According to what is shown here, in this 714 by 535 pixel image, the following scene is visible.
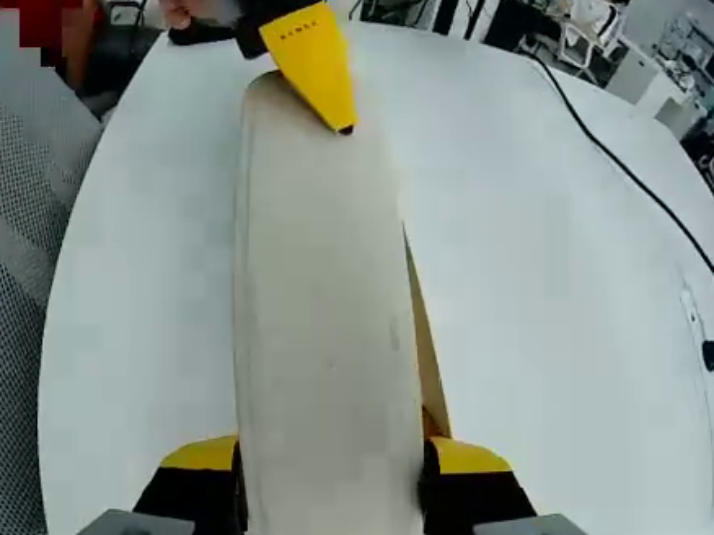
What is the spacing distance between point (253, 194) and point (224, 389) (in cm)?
10.1

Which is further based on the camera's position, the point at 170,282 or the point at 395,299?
the point at 170,282

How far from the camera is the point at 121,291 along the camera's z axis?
168mm

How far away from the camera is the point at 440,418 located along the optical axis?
5.73 inches

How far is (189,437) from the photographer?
5.44 inches

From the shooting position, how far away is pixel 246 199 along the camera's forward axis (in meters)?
0.107

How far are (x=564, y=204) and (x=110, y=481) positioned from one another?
391 mm

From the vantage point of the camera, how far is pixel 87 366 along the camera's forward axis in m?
0.142

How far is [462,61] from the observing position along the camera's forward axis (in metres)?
0.390

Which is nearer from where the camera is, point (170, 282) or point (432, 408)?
point (432, 408)

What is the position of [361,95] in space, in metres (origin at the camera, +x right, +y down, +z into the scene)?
(0.003, -0.070, 0.129)

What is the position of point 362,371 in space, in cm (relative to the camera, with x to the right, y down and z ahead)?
(0.2, 2.9, 9.3)

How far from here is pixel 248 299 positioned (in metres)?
0.096

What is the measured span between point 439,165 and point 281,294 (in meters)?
0.206

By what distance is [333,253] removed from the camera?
0.336ft

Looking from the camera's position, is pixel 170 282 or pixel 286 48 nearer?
pixel 286 48

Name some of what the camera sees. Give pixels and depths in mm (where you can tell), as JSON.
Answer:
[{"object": "tray", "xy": [427, 371]}, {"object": "white desk", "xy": [556, 282], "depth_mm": 225}]

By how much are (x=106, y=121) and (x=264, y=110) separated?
24.6cm
